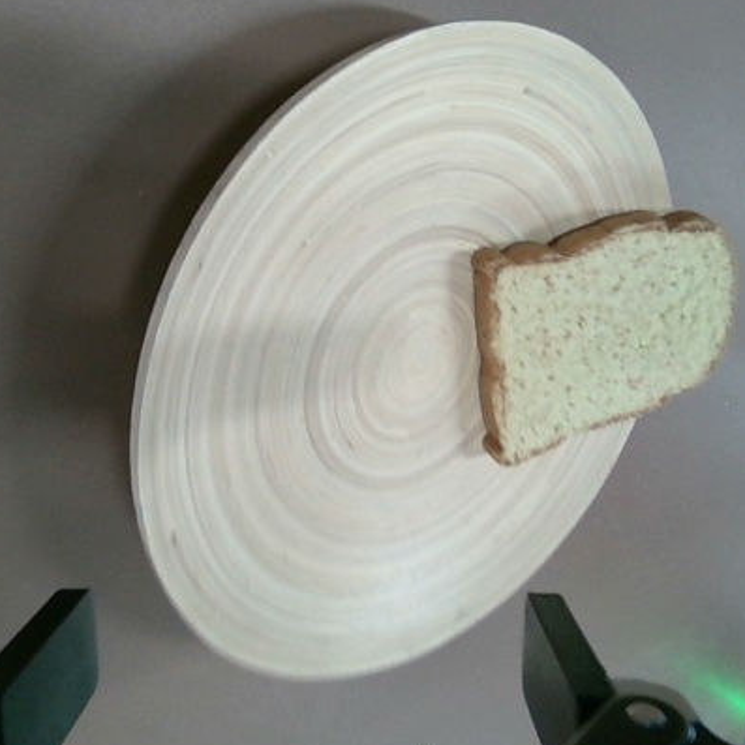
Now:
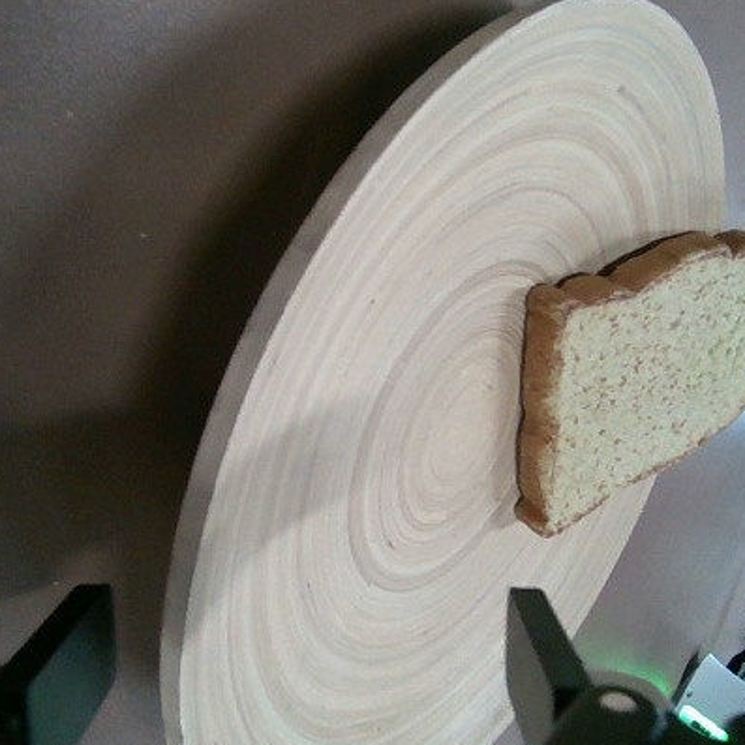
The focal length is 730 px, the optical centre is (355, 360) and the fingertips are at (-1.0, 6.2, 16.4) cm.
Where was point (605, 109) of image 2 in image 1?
[516, 107]
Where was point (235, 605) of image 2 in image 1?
[192, 445]
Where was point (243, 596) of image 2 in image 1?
[200, 442]
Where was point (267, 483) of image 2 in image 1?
[215, 363]
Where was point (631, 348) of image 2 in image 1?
[571, 305]
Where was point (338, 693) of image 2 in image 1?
[300, 550]
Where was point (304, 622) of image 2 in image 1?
[265, 484]
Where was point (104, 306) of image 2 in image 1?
[110, 239]
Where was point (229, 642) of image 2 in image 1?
[188, 471]
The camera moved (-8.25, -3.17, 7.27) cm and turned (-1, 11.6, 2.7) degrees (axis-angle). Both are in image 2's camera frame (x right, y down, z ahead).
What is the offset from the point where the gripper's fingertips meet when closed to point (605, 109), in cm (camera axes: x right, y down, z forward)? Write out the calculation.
Same point in image 1: (516, 107)
Lens distortion: small
Corrected for the turn = (516, 107) rotated by (1, -11.6, -2.7) degrees = (354, 95)
Shift in x = 354 − 605 = -251 px
Pixels from centre = 354 − 355 = -1 px
Depth = (focal length × move right − pixels from centre × move ahead) / shift = (730 × (-8.25) − (-1) × 7.27) / (-251) = (-6022.5 − (-7.27)) / (-251) = -6015.23 / (-251) = 24.0 cm
Right of the camera = (x − centre x) × depth / focal length = (605 − 355) × 24.0 / 730 = 8.2 cm
Down from the camera = (y − centre y) × depth / focal length = (109 − 360) × 24.0 / 730 = -8.3 cm
From the fingertips = (right, down, depth) − fingertips = (8.2, -8.3, 24.0) − (-1.0, 6.2, 16.4) = (9.2, -14.5, 7.6) cm
Between the fingers? no
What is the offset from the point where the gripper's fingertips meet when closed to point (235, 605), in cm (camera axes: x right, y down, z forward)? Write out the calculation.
Same point in image 1: (192, 445)
Lens distortion: small
Corrected for the turn = (192, 445) rotated by (1, -11.6, -2.7) degrees = (32, 449)
Shift in x = 32 − 235 = -203 px
Pixels from centre = 32 − 355 = -323 px
Depth = (focal length × move right − pixels from centre × move ahead) / shift = (730 × (-8.25) − (-323) × 7.27) / (-203) = (-6022.5 − (-2348.21)) / (-203) = -3674.29 / (-203) = 18.1 cm
Right of the camera = (x − centre x) × depth / focal length = (235 − 355) × 18.1 / 730 = -3.0 cm
Down from the camera = (y − centre y) × depth / focal length = (605 − 360) × 18.1 / 730 = 6.1 cm
From the fingertips = (right, down, depth) − fingertips = (-3.0, 6.1, 18.1) − (-1.0, 6.2, 16.4) = (-2.0, -0.1, 1.7) cm
Between the fingers? no
